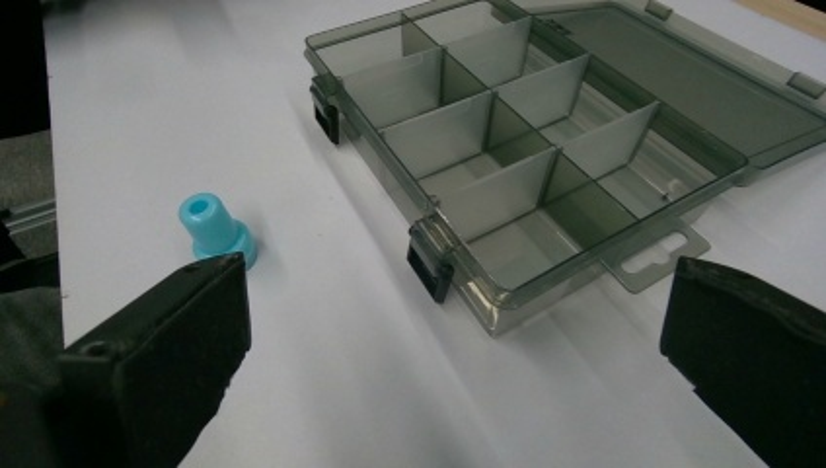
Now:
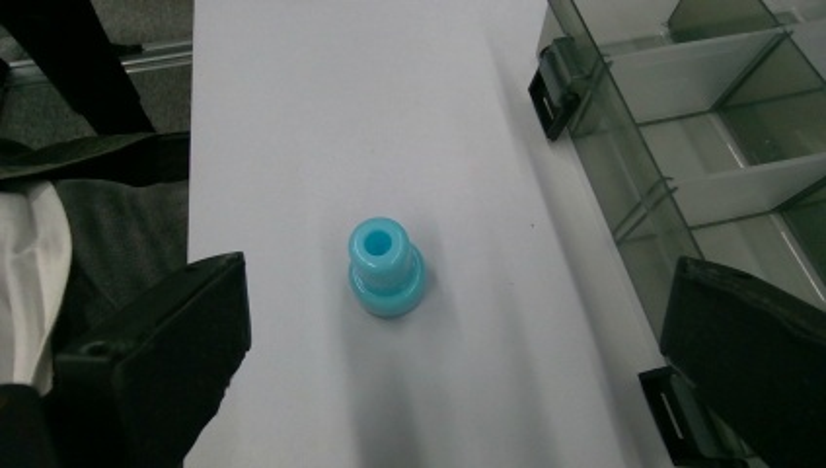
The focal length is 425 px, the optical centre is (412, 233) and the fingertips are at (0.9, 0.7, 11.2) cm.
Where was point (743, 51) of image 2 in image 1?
[427, 63]
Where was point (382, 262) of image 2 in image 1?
[203, 216]
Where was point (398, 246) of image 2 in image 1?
[212, 205]
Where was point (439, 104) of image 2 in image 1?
[255, 141]
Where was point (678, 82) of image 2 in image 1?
[398, 91]
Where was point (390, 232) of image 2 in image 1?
[207, 200]
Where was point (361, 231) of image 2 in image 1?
[187, 203]
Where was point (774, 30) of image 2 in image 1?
[435, 48]
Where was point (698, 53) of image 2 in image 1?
[397, 67]
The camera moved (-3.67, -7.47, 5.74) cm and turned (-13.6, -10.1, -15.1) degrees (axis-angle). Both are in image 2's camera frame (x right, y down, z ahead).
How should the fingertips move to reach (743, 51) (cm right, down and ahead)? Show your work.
Match in image 1: (427, 63)
Lens distortion: small
Corrected for the turn = (427, 63) rotated by (13.6, 10.1, 15.1) degrees = (577, -54)
Disparity in x = 577 - 743 = -166 px
Pixels from centre = 577 - 412 = 165 px
Depth = (focal length * move right - pixels from centre * move ahead) / disparity = (425 * (-3.67) - 165 * 5.74) / (-166) = (-1559.75 - 947.1) / (-166) = -2506.85 / (-166) = 15.1 cm
Right of the camera = (x - centre x) * depth / focal length = (743 - 412) * 15.1 / 425 = 11.8 cm
Down from the camera = (y - centre y) * depth / focal length = (51 - 233) * 15.1 / 425 = -6.5 cm
From the fingertips = (right, down, depth) - fingertips = (11.8, -6.5, 15.1) - (0.9, 0.7, 11.2) = (10.9, -7.2, 3.9) cm
Between the fingers? no
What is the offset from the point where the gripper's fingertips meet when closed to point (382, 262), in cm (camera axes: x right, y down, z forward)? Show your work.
Match in image 1: (203, 216)
Lens distortion: small
Corrected for the turn = (203, 216) rotated by (13.6, 10.1, 15.1) degrees = (305, 73)
Disparity in y = 73 - 262 = -189 px
Pixels from centre = 73 - 233 = -160 px
Depth = (focal length * move down - pixels from centre * move ahead) / disparity = (425 * (-7.47) - (-160) * 5.74) / (-189) = (-3174.75 - (-918.4)) / (-189) = -2256.35 / (-189) = 11.9 cm
Right of the camera = (x - centre x) * depth / focal length = (382 - 412) * 11.9 / 425 = -0.8 cm
Down from the camera = (y - centre y) * depth / focal length = (262 - 233) * 11.9 / 425 = 0.8 cm
From the fingertips = (right, down, depth) - fingertips = (-0.8, 0.8, 11.9) - (0.9, 0.7, 11.2) = (-1.7, 0.1, 0.7) cm
Between the fingers? maybe
